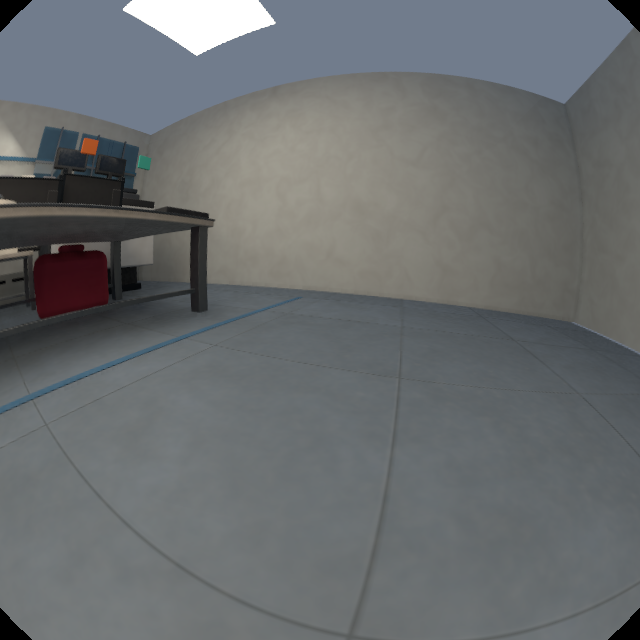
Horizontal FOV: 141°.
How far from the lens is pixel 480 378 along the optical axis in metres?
1.071

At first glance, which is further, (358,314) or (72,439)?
(358,314)

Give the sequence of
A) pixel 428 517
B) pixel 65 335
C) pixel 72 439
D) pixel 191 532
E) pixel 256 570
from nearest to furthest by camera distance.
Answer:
pixel 256 570 < pixel 191 532 < pixel 428 517 < pixel 72 439 < pixel 65 335

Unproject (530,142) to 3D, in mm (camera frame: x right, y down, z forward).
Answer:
(3343, -2819, 2441)

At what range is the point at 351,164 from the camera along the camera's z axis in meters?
3.486

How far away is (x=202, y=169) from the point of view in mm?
4300

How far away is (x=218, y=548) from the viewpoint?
31.5 cm

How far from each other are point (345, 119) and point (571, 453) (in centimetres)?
467.7

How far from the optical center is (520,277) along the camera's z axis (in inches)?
119.42

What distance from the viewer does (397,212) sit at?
3451mm

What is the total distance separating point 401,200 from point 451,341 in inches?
101.60

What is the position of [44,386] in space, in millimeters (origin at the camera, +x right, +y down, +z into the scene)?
(-1201, 290, 640)

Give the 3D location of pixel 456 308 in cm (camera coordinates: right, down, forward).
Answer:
(183.8, -15.5, 316.1)

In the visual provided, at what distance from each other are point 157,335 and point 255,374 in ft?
2.939

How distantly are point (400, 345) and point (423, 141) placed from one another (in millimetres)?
3405

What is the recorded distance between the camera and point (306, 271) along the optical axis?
4.074 metres

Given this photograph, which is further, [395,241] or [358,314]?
[395,241]

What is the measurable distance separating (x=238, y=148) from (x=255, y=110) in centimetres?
86.8

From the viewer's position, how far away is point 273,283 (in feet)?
14.102

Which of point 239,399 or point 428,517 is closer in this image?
point 428,517

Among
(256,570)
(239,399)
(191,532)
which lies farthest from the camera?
(239,399)

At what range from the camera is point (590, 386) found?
84.4 cm

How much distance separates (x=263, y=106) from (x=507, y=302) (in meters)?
5.423
